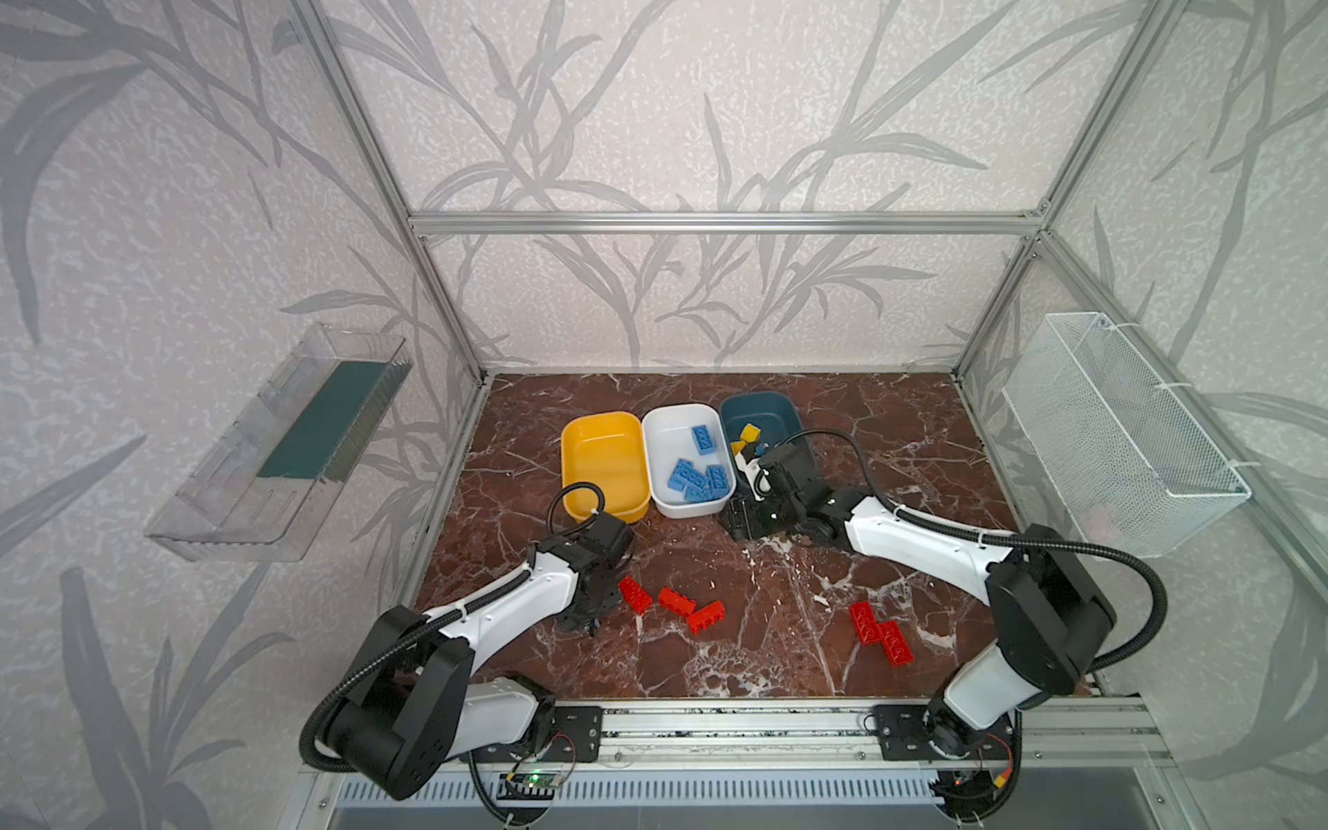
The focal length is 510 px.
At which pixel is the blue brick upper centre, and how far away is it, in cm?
(692, 494), 100.4 cm
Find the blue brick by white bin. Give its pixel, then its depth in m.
(717, 475), 1.009 m
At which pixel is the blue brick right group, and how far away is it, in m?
(703, 437), 1.074 m
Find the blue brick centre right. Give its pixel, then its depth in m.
(685, 474), 0.992 m
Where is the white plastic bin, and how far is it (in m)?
(669, 437), 1.094 m
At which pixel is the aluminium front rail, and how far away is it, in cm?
(629, 736), 76.3 cm
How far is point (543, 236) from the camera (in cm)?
100.5
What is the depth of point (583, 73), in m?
0.792
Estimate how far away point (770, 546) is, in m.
0.945
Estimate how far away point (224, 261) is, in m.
0.613
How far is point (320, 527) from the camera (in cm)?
61.0
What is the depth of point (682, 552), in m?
0.943
